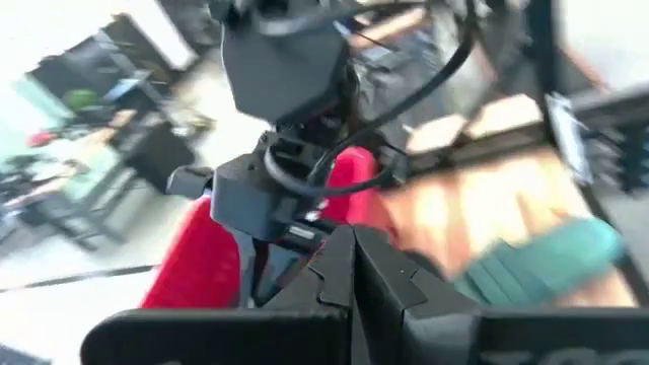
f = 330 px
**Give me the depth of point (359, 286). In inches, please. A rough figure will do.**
4

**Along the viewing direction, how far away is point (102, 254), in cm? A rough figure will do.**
342

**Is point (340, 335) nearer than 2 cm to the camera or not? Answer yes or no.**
No.

